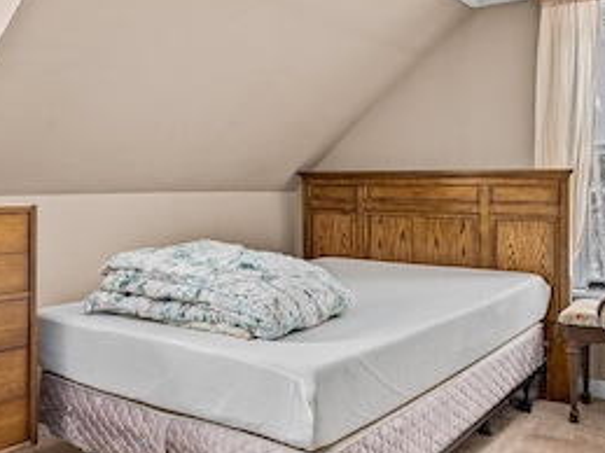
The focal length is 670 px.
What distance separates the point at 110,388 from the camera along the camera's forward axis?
242cm

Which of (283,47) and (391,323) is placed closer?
(391,323)

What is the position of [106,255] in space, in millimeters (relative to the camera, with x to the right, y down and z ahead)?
(-1038, 152, 3625)

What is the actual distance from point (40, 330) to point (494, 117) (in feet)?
9.40

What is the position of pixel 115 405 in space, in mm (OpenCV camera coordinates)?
(-652, 624, 2404)

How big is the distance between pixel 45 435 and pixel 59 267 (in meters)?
0.80

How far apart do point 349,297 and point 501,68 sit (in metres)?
2.13

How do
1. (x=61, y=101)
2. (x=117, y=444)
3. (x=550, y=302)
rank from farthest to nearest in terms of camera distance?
(x=550, y=302) > (x=61, y=101) > (x=117, y=444)

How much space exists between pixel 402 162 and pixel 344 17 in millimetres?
1254

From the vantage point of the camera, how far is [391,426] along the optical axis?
7.15 ft

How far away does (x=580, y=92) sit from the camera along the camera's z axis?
12.2 ft

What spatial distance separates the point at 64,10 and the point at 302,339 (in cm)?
156

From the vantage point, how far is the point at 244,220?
4.46 meters

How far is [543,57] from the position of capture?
3840 mm

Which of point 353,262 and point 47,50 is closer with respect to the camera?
point 47,50

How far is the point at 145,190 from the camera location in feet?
12.6

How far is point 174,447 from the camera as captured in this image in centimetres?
222

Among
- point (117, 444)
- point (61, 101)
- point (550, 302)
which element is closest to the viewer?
point (117, 444)

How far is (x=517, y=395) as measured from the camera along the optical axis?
3.61 m

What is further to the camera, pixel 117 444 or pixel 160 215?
pixel 160 215

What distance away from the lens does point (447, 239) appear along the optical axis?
13.3 feet

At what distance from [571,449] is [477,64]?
2338 mm

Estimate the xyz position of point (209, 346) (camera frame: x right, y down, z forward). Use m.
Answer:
(-0.29, 0.38, 2.17)
